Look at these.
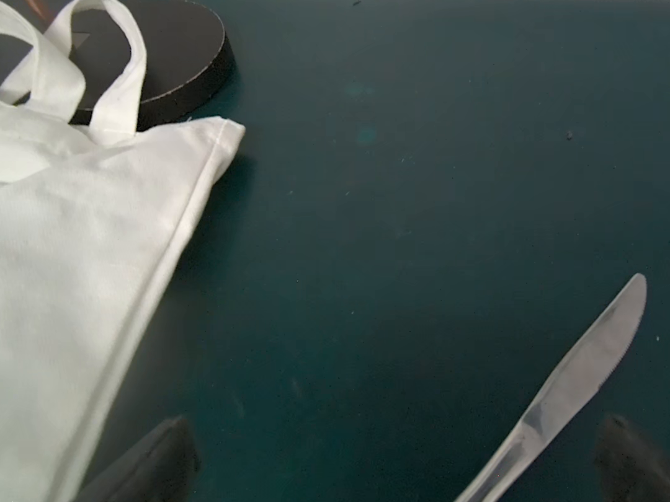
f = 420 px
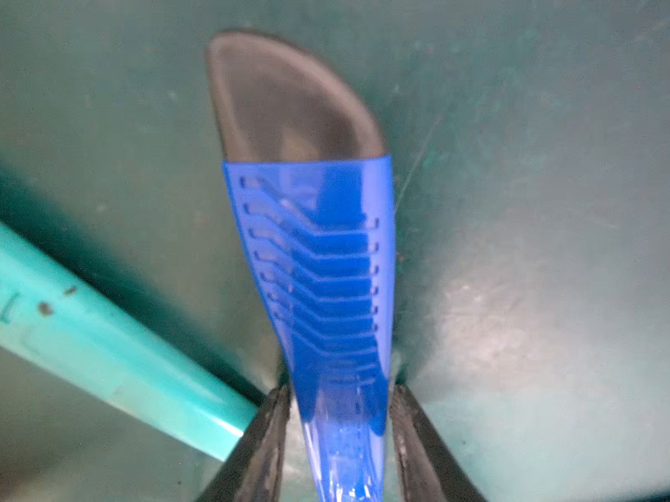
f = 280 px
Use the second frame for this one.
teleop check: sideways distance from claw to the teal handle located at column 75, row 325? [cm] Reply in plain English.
7.1 cm to the left or so.

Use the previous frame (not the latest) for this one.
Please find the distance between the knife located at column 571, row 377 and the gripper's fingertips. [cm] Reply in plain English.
I estimate 11.8 cm.

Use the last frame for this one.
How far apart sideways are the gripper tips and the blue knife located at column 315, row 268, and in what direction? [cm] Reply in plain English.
0.8 cm to the left or so.

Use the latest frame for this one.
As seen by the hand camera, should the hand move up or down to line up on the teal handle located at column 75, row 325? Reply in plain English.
Shift up.

